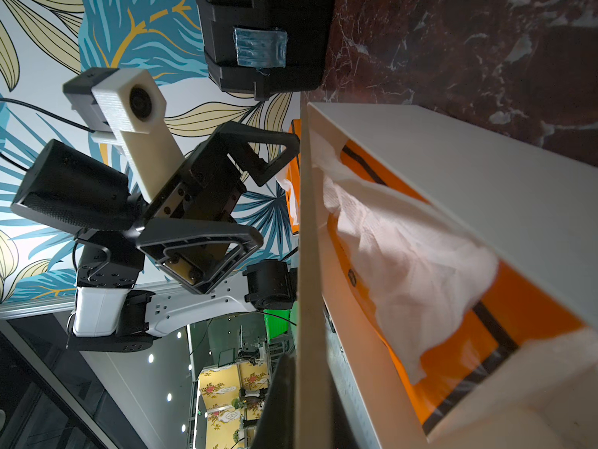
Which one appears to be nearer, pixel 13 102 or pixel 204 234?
pixel 204 234

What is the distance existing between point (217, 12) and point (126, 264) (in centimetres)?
30.5

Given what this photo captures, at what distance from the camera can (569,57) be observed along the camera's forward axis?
0.113 metres

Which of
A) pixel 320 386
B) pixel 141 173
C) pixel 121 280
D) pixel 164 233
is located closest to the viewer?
pixel 320 386

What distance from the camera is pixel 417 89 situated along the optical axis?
212 millimetres

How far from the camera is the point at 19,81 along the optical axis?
0.506 metres

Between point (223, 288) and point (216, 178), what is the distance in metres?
0.289

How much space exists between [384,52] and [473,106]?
126 mm

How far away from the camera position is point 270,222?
81.5 cm

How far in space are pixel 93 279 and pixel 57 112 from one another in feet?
1.519

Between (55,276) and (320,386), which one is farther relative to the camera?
(55,276)

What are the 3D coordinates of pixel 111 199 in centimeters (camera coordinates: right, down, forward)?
(-17.0, -2.2, 23.9)

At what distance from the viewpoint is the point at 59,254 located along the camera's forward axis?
709mm

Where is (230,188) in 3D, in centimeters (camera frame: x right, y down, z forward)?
(-6.8, -3.4, 26.0)

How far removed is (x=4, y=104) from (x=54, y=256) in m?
0.361

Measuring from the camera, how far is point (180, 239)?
166mm

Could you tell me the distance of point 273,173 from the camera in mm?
258

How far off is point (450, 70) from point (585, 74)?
0.081 meters

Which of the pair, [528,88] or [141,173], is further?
[141,173]

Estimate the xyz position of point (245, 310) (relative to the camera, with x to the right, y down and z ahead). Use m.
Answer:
(-0.099, 0.148, 0.483)

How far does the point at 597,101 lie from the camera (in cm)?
10.6

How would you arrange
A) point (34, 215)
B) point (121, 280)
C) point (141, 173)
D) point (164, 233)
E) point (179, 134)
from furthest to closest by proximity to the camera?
1. point (179, 134)
2. point (121, 280)
3. point (34, 215)
4. point (141, 173)
5. point (164, 233)

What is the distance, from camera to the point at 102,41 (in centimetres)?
50.4
